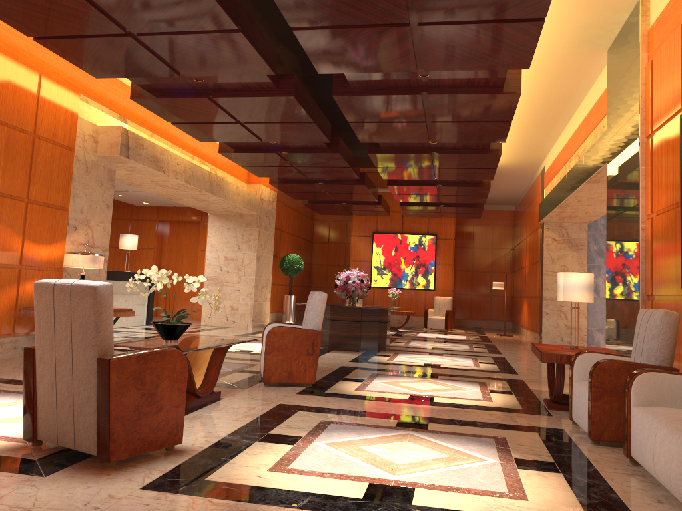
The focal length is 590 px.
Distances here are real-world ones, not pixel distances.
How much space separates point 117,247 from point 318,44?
12.7m

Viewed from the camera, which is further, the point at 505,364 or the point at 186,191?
the point at 186,191

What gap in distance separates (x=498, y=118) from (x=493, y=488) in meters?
5.42

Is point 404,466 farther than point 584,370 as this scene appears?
No

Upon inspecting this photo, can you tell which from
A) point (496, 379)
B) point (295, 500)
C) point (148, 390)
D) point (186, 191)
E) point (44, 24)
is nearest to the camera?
point (295, 500)

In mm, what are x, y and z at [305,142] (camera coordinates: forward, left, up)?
(9708, 586, 1469)

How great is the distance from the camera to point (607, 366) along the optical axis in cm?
411

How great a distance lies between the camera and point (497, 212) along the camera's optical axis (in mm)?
20095

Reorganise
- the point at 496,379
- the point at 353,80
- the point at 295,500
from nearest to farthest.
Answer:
the point at 295,500
the point at 353,80
the point at 496,379

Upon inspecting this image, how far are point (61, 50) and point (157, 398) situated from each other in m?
4.33

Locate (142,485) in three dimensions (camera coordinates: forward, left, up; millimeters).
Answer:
(2837, 953, -1220)

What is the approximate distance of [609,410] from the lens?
4077 mm

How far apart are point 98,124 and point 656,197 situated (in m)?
7.19

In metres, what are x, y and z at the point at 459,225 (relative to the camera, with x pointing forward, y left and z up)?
(20.25, -4.08, 0.21)

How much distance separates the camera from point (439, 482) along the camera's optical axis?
3.11 meters

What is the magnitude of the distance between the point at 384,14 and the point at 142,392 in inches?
137

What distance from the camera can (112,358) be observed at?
3.03 m

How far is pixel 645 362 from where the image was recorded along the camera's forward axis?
14.0ft

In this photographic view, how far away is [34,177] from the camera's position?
7166 mm

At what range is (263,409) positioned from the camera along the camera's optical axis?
4.74 metres

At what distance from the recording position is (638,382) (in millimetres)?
3642

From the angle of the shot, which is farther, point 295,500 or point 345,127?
point 345,127

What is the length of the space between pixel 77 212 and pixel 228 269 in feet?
21.2
